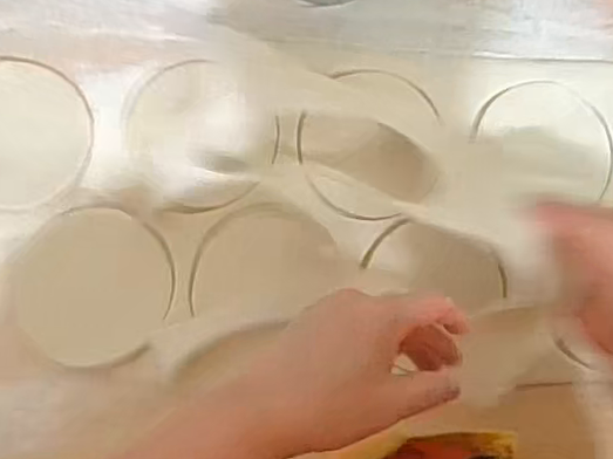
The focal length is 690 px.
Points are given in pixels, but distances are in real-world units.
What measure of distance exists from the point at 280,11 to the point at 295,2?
15 millimetres

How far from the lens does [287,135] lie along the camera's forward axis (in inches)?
23.21

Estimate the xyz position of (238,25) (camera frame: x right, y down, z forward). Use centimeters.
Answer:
(-5.1, -17.0, 61.6)

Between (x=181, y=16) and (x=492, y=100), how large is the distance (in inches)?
10.60

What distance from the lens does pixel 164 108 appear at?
60.5cm

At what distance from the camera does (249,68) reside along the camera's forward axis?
0.605 metres

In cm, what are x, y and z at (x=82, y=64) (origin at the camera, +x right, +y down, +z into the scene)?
(-17.4, -13.2, 62.7)

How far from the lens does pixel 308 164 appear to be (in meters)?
0.583

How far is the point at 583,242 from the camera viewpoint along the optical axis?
0.424 meters

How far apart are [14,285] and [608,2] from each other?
546 mm

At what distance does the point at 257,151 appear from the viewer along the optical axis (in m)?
0.588

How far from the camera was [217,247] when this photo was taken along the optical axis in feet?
1.894

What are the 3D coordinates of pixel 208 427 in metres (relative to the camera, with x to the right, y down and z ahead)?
(-0.045, 0.097, 0.347)

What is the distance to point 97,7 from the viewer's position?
63.6 centimetres

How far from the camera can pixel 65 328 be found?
0.581m

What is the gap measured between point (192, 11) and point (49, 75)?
127 millimetres

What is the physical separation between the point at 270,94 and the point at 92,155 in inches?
5.89
